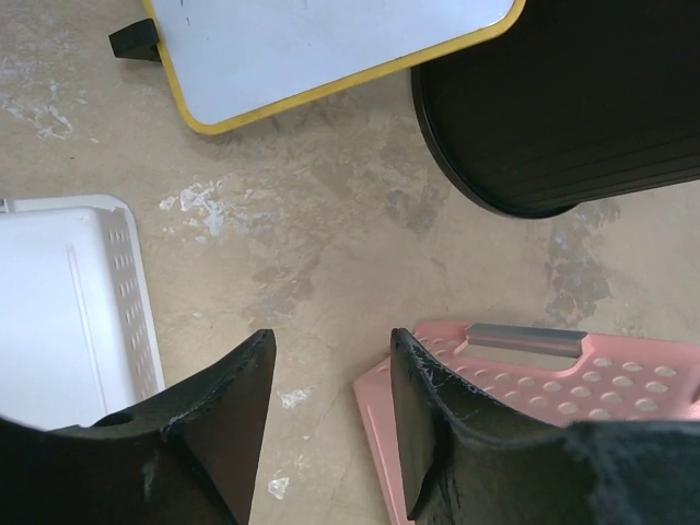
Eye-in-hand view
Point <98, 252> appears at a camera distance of 20.4cm.
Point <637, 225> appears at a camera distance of 46.0cm.
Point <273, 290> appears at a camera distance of 31.7cm.
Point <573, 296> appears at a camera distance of 43.0cm.
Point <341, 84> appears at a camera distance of 24.6cm.
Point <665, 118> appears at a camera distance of 22.0cm.
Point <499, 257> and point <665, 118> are 18.9cm apart.
